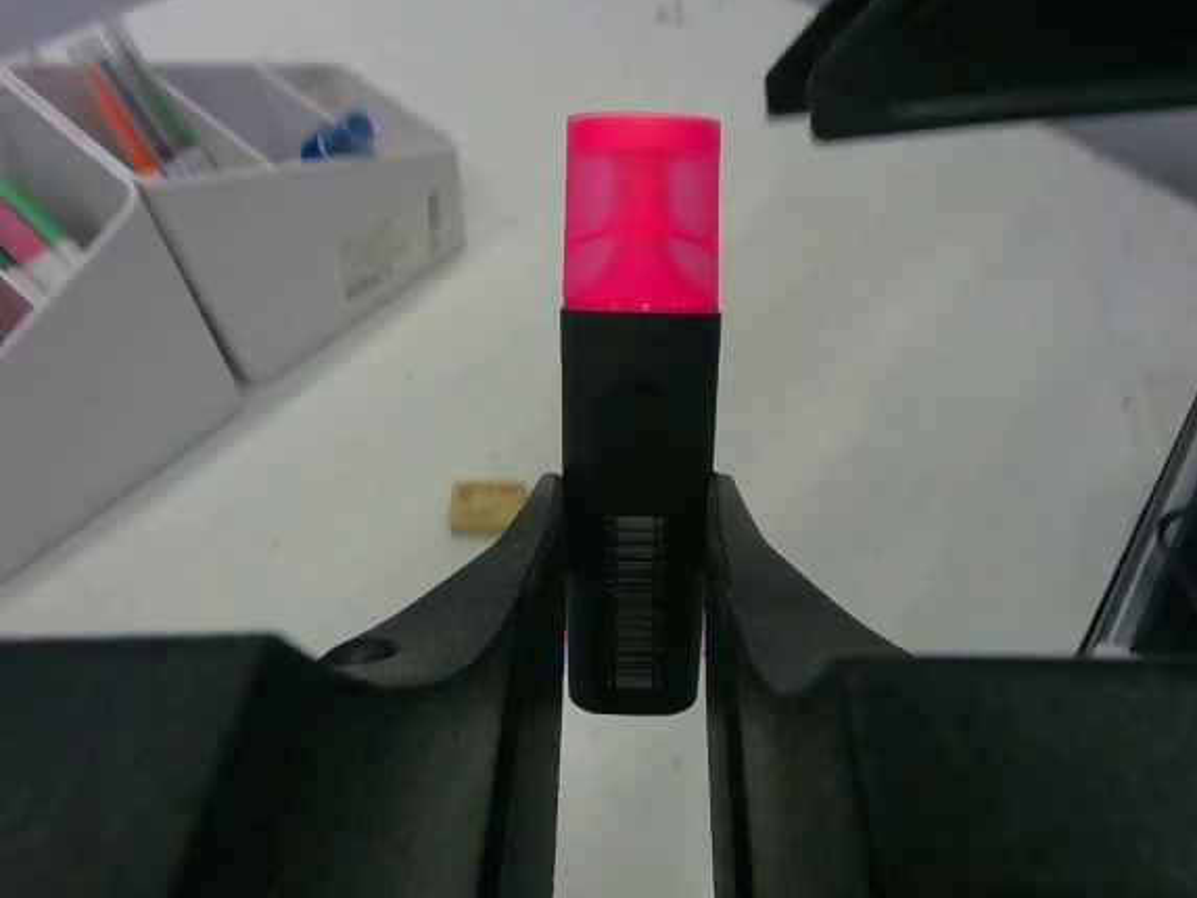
the highlighter located at 640,397 real width (m) ... 0.024
the highlighter located at 640,397 overall length (m) ... 0.096
camera depth of the highlighter located at 640,397 (m) ... 0.127
